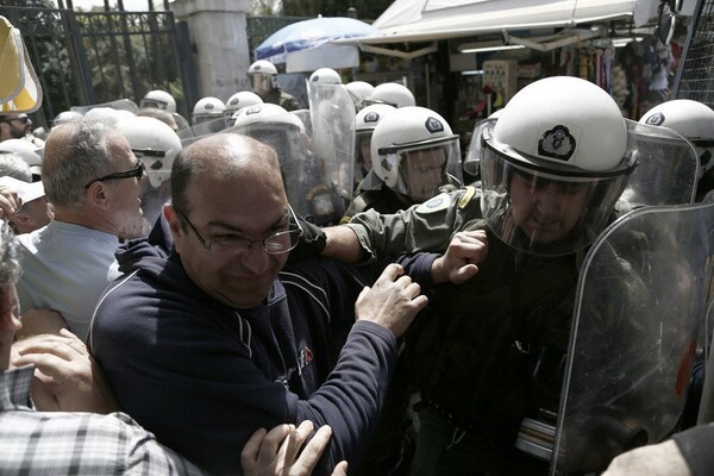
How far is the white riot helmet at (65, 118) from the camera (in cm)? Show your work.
Opposite edges: (51, 126), (82, 116)
Physical span ≈ 33.0 cm
Span in pixels = √((82 − 51)² + (126 − 116)²) = 33 px
Focal length ≈ 550 px
Depth = focal length × physical span / span in pixels = 550 × 33.0 / 33 = 550.0 cm
